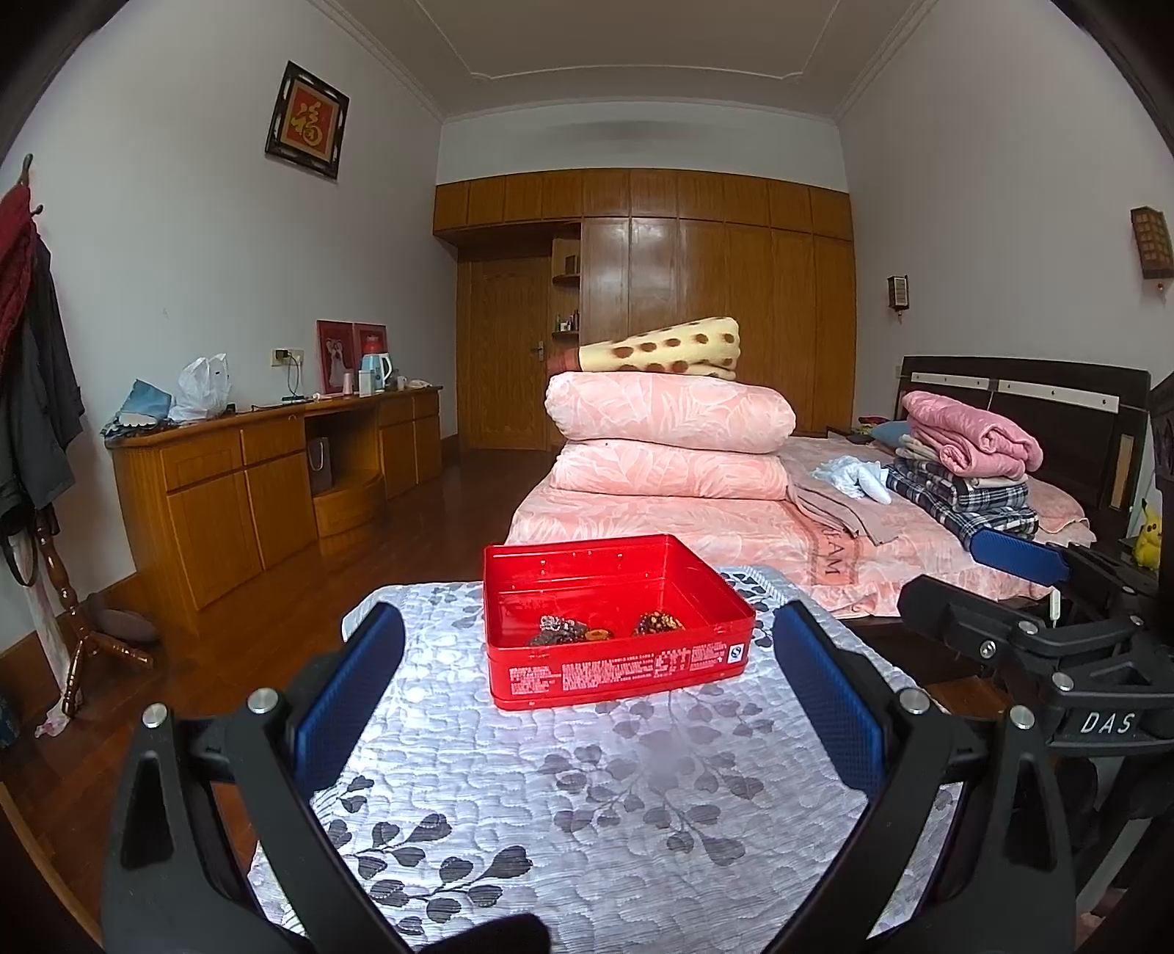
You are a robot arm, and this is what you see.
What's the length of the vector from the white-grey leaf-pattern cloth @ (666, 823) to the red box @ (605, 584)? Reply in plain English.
The white-grey leaf-pattern cloth @ (666, 823) and the red box @ (605, 584) are 36.2 centimetres apart.
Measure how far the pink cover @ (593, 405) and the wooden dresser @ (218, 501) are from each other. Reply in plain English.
Taking depth into account, the pink cover @ (593, 405) and the wooden dresser @ (218, 501) are 131.4 centimetres apart.
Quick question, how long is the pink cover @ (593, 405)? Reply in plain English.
Taking its longest dimension, the pink cover @ (593, 405) measures about 65.0 centimetres.
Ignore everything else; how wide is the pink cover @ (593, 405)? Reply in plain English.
The pink cover @ (593, 405) is roughly 17.8 centimetres across.
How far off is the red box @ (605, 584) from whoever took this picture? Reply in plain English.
The z-distance from the camera to the red box @ (605, 584) is 58.3 centimetres.
